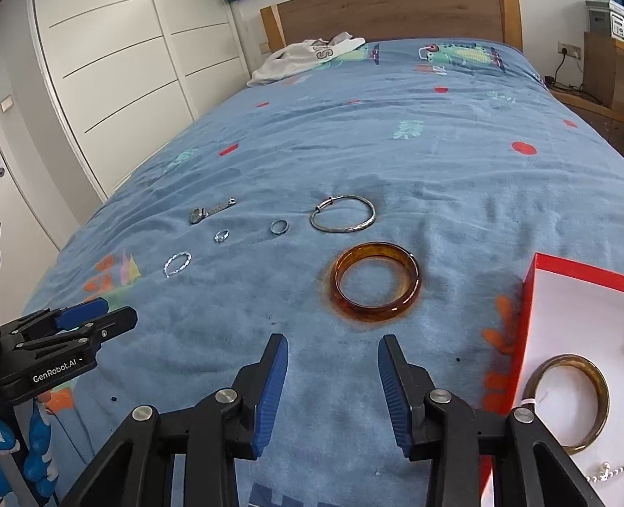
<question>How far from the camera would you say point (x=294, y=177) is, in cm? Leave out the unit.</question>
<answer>38.6</answer>
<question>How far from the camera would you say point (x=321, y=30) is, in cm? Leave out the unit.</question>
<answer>136.3</answer>
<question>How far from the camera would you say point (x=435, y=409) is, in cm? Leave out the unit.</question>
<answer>6.6</answer>
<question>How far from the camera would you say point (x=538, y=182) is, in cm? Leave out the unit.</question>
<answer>27.2</answer>
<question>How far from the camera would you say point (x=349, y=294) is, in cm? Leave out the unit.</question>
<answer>22.8</answer>
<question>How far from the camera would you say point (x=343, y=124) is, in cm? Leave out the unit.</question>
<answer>50.7</answer>
